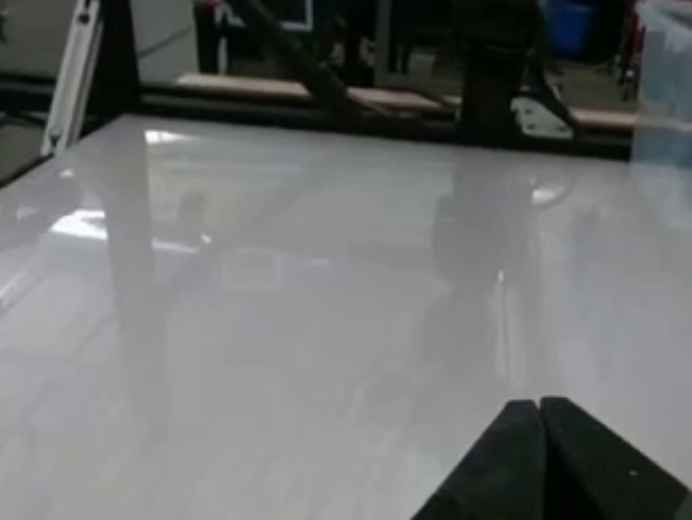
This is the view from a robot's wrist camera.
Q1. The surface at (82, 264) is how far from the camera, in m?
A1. Around 0.483 metres.

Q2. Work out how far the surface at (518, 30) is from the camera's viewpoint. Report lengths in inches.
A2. Approximately 25.7 inches.

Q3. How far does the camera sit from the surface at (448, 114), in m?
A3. The camera is 0.729 metres from the surface at (448, 114).

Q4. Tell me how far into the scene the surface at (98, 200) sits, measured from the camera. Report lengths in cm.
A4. Close to 57.2 centimetres.

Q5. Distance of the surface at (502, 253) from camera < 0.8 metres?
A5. Yes

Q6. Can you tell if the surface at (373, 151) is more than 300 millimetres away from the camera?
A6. Yes

